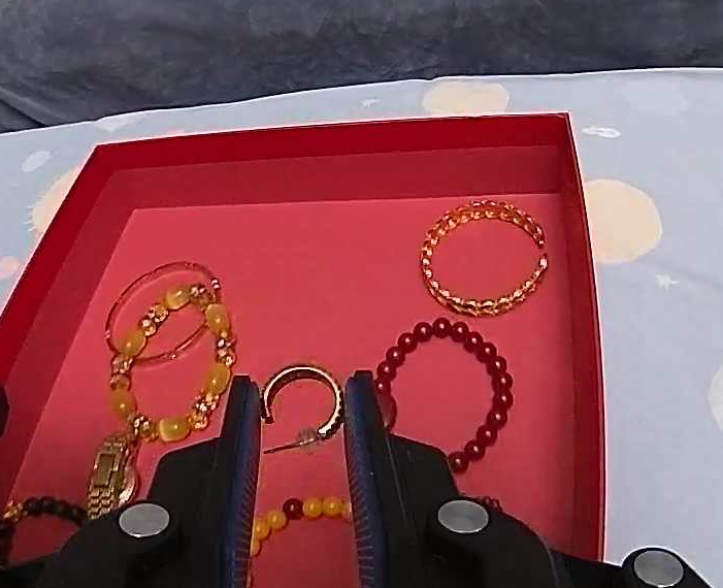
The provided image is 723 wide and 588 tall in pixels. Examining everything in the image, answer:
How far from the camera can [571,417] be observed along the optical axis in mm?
231

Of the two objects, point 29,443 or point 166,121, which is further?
point 166,121

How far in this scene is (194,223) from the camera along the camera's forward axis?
1.098 feet

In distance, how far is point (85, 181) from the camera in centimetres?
30.6

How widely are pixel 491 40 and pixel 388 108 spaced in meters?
0.433

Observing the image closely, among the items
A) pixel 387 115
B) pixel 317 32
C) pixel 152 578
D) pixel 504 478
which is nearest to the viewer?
pixel 152 578

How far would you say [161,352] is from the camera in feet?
0.940

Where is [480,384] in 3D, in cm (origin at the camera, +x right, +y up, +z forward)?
(4.7, -3.6, 24.9)

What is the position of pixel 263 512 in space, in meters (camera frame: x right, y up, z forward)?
(-0.036, -0.084, 0.233)

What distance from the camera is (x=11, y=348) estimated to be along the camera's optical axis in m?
0.257

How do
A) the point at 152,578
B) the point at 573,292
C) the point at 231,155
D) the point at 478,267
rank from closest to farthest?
the point at 152,578 < the point at 573,292 < the point at 478,267 < the point at 231,155

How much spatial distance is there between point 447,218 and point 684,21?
0.589m

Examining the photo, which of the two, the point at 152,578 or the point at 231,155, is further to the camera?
the point at 231,155

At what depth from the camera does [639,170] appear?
30.3cm

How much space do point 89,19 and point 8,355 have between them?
2.302 feet

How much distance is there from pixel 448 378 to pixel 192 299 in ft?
0.414

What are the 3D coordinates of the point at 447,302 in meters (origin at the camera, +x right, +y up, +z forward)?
(0.036, -0.004, 0.271)

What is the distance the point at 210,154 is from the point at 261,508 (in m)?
0.175

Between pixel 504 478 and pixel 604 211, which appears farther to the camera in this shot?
pixel 604 211

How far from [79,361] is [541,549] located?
271mm

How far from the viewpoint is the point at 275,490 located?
0.237 metres

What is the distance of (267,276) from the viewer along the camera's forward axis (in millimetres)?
303

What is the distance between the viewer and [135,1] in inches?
29.88
